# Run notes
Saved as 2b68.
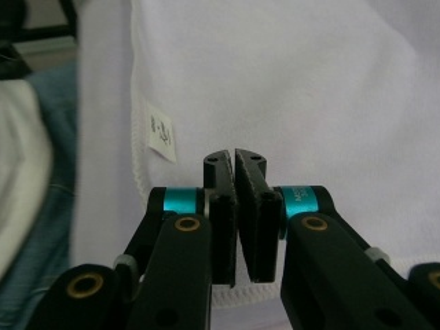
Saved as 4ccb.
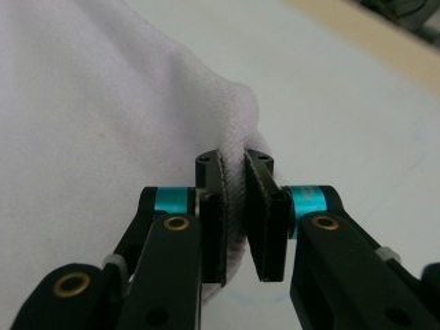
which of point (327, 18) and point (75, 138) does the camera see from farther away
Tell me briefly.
Probably point (327, 18).

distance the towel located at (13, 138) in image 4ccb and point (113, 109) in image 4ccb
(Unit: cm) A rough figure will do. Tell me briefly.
Just about 7 centimetres.

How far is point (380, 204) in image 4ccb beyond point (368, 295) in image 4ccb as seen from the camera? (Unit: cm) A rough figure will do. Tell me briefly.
By about 13 centimetres.

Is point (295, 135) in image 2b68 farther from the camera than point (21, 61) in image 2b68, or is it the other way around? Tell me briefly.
Farther: point (21, 61) in image 2b68

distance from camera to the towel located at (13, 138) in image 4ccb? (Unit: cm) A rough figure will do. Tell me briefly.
It's about 18 centimetres away.

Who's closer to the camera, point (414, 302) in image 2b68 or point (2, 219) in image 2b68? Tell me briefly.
Going with point (414, 302) in image 2b68.

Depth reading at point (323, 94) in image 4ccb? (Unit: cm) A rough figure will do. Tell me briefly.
Its depth is about 22 centimetres.

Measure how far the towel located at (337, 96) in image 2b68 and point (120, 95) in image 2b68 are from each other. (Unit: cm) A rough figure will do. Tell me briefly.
My estimate is 17 centimetres.

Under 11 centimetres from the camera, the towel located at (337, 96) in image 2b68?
No.

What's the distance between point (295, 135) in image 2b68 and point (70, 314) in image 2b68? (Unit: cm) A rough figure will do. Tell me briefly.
Around 20 centimetres, point to point.

